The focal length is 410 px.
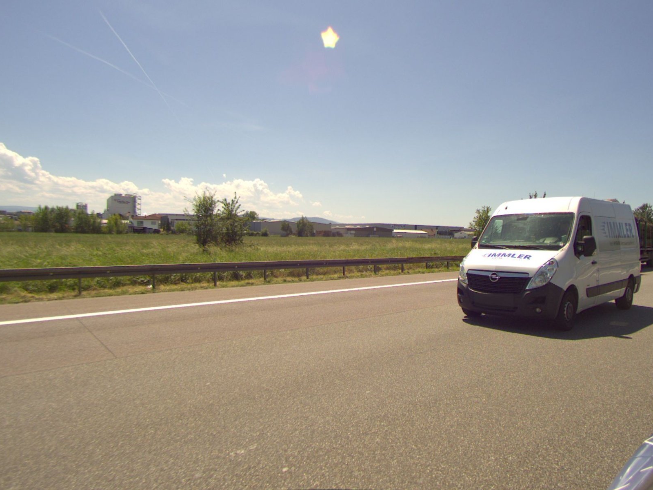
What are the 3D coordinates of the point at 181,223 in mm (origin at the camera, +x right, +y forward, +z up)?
(-7136, 19990, 994)

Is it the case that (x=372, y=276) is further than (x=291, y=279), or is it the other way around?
(x=372, y=276)

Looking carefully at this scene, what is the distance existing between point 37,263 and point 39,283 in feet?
2.35

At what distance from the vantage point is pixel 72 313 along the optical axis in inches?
331

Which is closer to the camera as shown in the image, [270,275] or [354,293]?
[354,293]

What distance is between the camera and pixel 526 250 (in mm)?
7496

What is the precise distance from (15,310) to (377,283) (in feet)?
32.9

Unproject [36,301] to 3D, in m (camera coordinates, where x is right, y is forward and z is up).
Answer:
(-7.04, 9.95, -1.32)

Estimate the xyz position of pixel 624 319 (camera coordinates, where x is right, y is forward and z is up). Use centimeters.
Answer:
(574, 772, -138)

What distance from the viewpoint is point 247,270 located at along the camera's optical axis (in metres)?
16.6

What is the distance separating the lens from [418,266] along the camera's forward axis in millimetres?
23972

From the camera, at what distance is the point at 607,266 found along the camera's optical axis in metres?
8.10

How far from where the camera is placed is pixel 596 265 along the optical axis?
7652mm

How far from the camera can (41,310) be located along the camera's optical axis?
866 centimetres

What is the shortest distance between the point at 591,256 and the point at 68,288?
549 inches

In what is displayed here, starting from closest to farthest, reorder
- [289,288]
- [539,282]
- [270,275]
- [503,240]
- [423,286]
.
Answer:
1. [539,282]
2. [503,240]
3. [289,288]
4. [423,286]
5. [270,275]

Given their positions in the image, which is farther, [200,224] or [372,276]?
[200,224]

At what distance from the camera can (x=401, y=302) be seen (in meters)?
9.90

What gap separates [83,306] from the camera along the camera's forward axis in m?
9.12

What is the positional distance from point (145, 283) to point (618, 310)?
13.7m

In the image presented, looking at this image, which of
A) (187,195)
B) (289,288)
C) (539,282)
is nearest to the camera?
(539,282)

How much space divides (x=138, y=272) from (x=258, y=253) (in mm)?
7449

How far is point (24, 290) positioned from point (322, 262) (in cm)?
974
